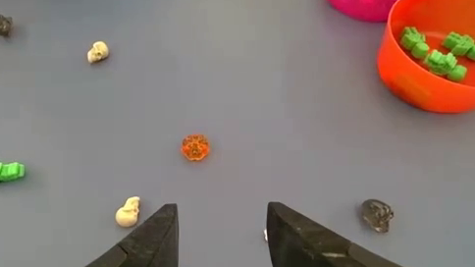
Question: Measure how far the orange bowl located at 442,13 sits above or below the gripper's centerline in the wrist view.
Answer: Up 87mm

Question: By how much, and which way, is the orange bowl located at 442,13 off to the side of the gripper?
Answer: Right 222mm

Question: The orange bowl located at 442,13 is how far from the camera?
Answer: 293mm

